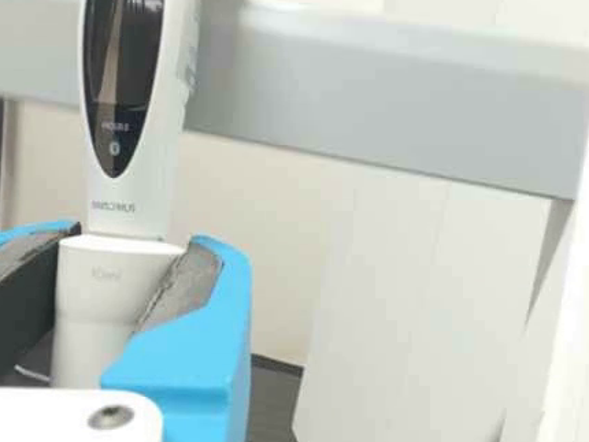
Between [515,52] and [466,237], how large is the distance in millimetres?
144

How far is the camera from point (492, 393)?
0.962ft

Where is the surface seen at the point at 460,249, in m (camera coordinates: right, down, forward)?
(0.091, 0.016, 0.327)

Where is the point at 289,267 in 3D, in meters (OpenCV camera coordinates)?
(-0.008, 0.081, 1.035)

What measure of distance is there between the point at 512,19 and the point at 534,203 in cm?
10.1

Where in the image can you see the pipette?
(136, 51)

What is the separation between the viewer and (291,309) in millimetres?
1051

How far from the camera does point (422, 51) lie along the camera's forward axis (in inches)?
7.81

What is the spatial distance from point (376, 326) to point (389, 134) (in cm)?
23.4

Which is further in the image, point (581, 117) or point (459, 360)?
point (459, 360)

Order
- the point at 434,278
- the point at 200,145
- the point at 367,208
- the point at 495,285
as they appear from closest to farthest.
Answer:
1. the point at 495,285
2. the point at 434,278
3. the point at 367,208
4. the point at 200,145

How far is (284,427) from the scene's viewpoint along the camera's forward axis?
61.1cm

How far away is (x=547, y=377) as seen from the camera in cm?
19.2

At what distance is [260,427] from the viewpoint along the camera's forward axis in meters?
0.605

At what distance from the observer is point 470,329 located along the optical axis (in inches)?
12.34

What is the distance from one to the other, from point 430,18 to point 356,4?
1.915 feet

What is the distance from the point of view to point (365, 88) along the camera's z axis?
0.660 ft

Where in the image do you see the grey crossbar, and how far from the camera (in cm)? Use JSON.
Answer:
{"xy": [408, 92], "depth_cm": 19.9}

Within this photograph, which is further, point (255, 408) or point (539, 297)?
point (255, 408)
